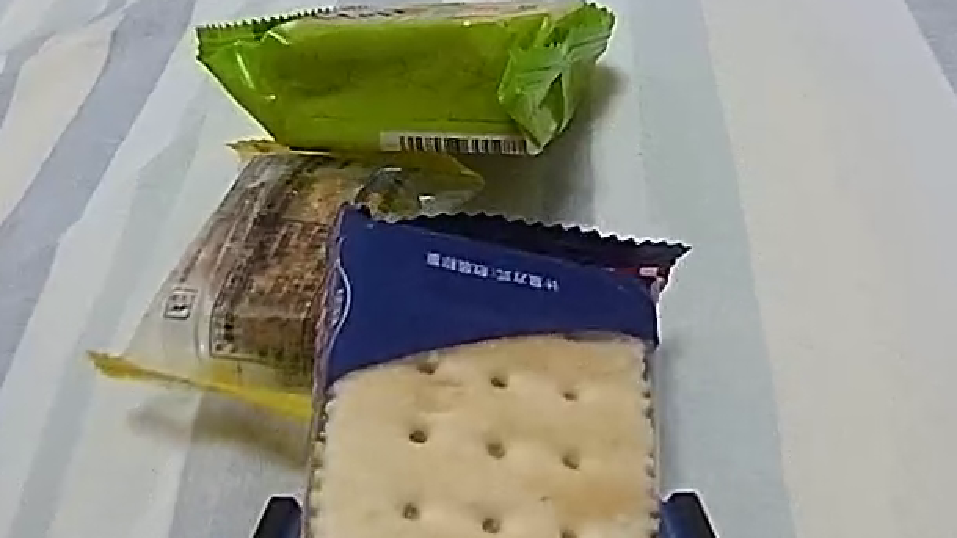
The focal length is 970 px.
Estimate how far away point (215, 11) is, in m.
0.31
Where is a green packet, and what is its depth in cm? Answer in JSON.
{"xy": [360, 77], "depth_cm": 18.1}
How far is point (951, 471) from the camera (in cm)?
14.1
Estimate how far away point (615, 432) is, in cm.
11.9
